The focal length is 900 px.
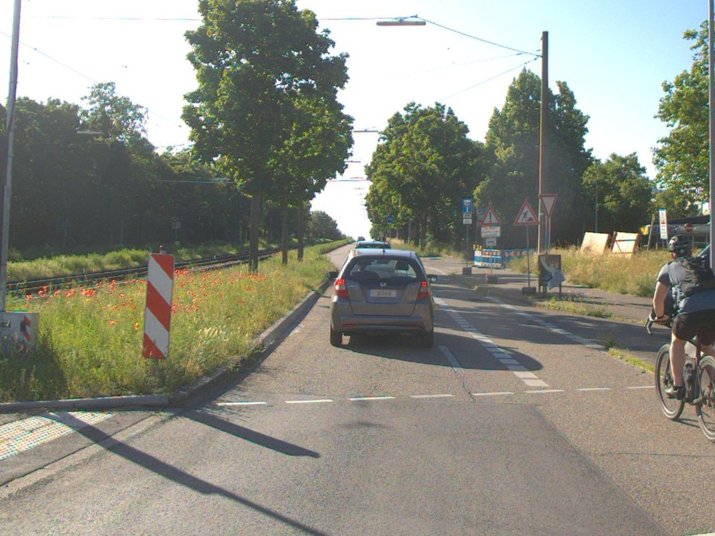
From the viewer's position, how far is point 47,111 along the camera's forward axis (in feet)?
244

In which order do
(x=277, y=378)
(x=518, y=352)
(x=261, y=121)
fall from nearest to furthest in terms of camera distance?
(x=277, y=378), (x=518, y=352), (x=261, y=121)

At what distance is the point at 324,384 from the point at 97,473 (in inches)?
174

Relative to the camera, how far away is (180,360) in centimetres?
946

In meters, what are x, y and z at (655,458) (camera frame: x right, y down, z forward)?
(2.39, 1.46, 7.22)

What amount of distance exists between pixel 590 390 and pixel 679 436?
2.64 m

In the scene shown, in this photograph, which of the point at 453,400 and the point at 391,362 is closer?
the point at 453,400

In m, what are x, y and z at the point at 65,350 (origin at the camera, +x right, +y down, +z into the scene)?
(-3.13, 0.84, 9.82)

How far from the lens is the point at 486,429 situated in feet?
26.5

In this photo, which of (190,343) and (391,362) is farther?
(391,362)

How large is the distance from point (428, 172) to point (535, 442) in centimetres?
6303

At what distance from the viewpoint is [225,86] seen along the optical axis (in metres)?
25.6

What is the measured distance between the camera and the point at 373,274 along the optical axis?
15.2m

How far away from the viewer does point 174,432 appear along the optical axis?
7.73 meters

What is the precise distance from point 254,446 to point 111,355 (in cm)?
307

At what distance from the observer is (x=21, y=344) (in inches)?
375

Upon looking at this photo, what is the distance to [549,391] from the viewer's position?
10.4 metres

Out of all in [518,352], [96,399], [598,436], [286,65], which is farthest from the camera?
[286,65]

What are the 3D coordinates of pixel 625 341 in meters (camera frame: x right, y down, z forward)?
(4.71, 1.23, 15.82)

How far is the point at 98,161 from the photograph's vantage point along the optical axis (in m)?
75.4

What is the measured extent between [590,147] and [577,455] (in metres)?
63.7

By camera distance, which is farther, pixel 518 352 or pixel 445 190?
pixel 445 190

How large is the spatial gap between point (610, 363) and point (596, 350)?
169cm
